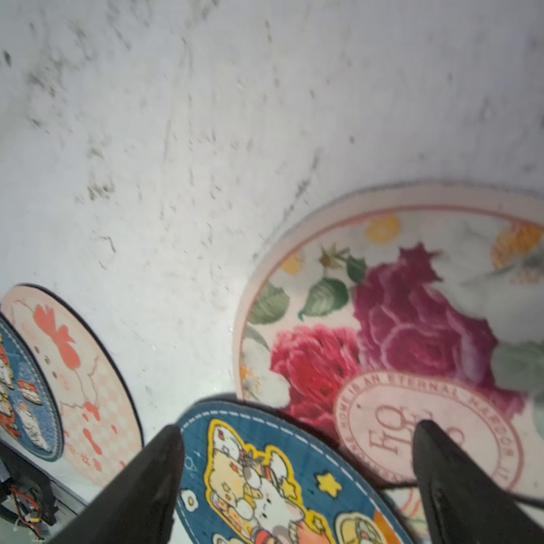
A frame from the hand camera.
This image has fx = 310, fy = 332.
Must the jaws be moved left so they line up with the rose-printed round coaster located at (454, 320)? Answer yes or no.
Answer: no
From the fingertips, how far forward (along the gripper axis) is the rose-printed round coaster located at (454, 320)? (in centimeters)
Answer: Around 2.4 cm to go.
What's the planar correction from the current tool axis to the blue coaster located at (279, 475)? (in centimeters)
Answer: You'd move 0.9 cm to the left and 7.9 cm down.
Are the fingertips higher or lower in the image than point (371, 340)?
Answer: In the image, the fingertips appear lower than point (371, 340).
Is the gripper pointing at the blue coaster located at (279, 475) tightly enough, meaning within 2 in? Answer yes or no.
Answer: no
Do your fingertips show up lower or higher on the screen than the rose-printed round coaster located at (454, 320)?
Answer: In the 2D image, the fingertips appear lower than the rose-printed round coaster located at (454, 320).
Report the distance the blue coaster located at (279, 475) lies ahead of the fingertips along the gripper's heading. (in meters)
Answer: It's 0.038 m.
